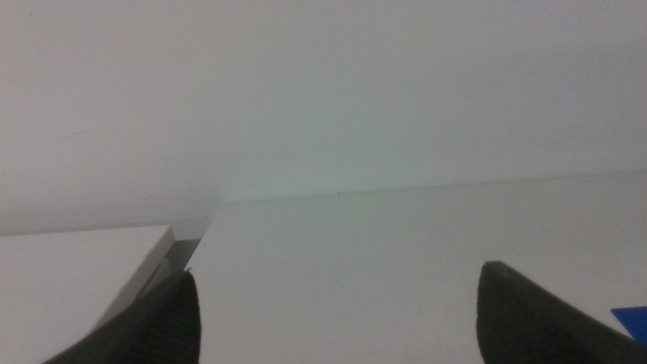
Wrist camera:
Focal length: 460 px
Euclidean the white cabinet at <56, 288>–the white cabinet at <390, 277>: 14.5 inches
